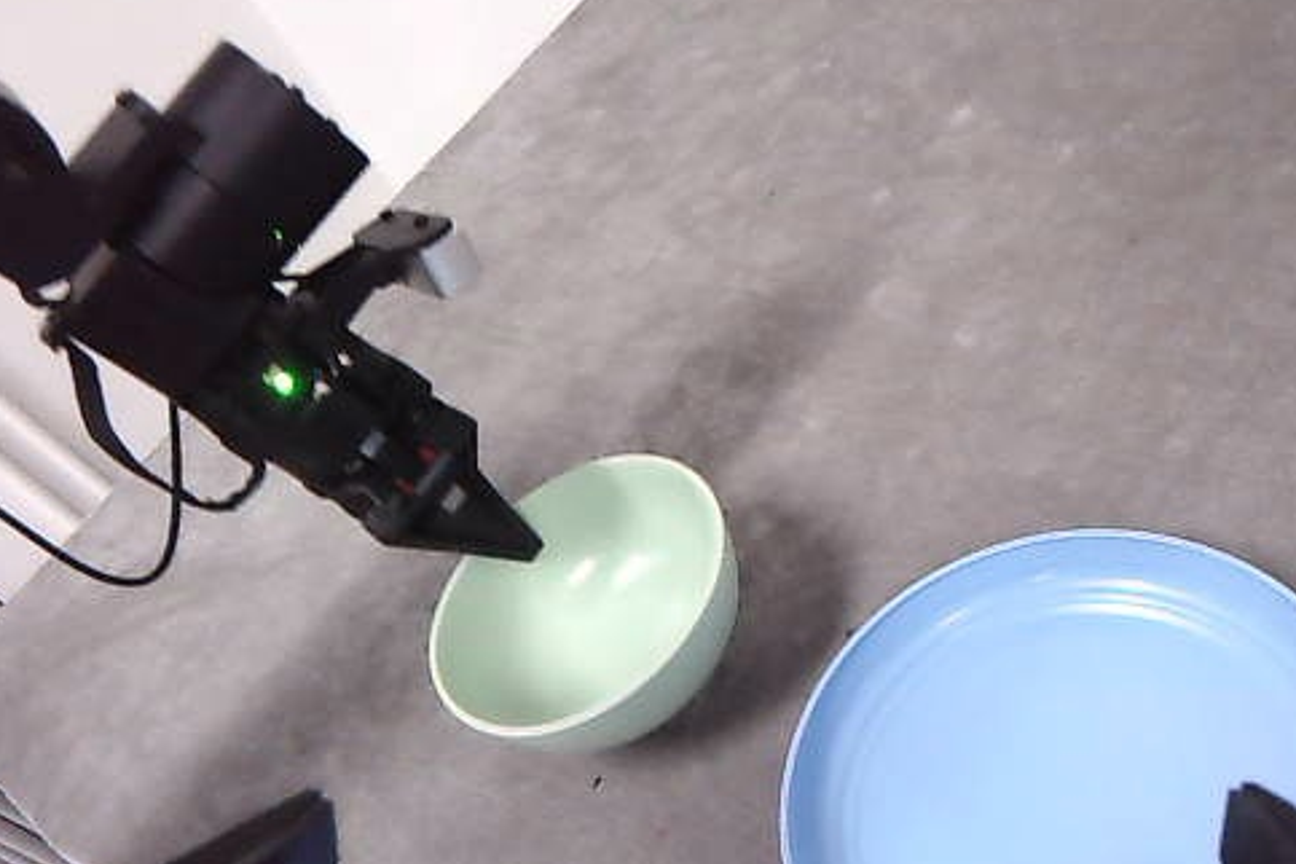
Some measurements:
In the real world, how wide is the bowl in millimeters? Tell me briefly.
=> Best guess: 131 mm.
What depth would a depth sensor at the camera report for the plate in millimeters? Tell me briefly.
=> Looks like 409 mm.
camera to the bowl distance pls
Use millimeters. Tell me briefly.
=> Looks like 534 mm.
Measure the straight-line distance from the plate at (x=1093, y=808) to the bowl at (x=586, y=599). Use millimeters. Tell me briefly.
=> Approximately 237 mm.
